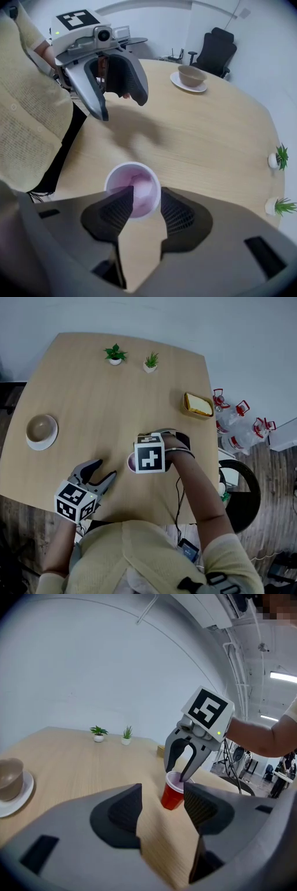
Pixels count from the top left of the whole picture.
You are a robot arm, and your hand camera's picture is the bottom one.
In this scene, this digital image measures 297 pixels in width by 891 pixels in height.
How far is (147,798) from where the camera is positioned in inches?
8.33

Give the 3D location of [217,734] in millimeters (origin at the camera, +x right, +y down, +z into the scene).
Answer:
(100, -12, 105)

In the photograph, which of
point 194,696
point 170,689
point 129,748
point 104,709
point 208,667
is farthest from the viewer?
point 208,667

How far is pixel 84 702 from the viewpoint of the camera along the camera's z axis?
2.100 ft

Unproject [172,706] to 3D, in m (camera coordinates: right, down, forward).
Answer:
(0.297, -0.475, 1.054)

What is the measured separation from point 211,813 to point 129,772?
298 millimetres

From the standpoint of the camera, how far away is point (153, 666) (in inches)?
30.82

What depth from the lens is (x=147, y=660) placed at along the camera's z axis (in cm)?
73.5

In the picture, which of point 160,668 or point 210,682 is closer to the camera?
point 160,668

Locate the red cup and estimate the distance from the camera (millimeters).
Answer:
(172, 799), 168 millimeters

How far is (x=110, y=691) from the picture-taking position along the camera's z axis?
27.92 inches

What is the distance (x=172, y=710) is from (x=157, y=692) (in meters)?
0.314

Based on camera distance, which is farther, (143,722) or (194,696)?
(143,722)

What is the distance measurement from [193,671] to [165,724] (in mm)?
1015

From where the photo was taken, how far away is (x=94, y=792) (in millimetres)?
188

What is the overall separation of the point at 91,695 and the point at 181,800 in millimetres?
916

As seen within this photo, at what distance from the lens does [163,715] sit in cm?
103.5

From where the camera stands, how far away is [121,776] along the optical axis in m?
0.275
